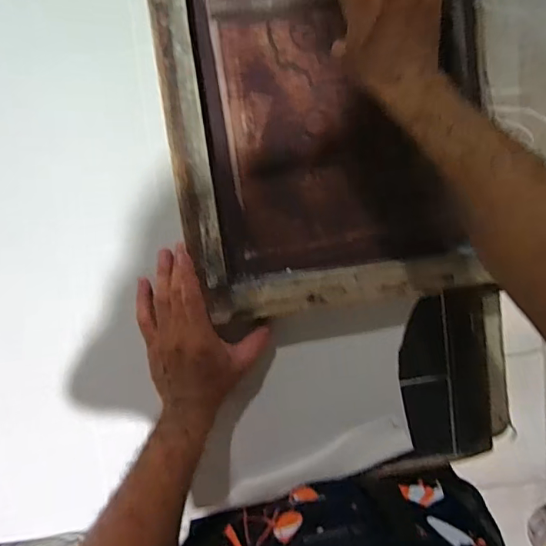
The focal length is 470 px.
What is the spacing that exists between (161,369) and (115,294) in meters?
0.09

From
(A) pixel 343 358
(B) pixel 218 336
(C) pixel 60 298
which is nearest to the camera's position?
(B) pixel 218 336

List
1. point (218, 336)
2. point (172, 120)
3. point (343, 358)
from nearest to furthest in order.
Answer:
point (172, 120), point (218, 336), point (343, 358)

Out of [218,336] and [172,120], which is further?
[218,336]

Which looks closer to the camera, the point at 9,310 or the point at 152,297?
the point at 152,297

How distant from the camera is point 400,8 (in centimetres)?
34.6

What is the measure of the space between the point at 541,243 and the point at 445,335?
27.3 centimetres

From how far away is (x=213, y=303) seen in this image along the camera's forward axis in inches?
19.02

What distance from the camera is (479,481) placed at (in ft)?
4.96

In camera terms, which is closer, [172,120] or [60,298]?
[172,120]

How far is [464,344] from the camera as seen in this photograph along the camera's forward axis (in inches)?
21.58

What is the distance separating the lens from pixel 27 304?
23.26 inches

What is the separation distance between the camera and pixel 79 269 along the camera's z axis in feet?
2.02

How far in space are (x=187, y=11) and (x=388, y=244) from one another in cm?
31.5

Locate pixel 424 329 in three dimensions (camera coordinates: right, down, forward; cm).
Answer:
(17.4, 6.2, 53.7)

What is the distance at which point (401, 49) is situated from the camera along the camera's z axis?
0.35 metres

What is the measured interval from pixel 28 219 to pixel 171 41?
291mm

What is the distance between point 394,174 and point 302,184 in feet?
0.33

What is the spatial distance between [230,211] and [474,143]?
0.869 feet

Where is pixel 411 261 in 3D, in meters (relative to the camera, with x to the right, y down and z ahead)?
(0.153, -0.014, 0.511)

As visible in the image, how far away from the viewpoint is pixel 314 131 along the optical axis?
0.48 meters

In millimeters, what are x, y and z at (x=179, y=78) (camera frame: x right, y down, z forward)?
(-90, -189, 437)

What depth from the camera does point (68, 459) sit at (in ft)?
2.05
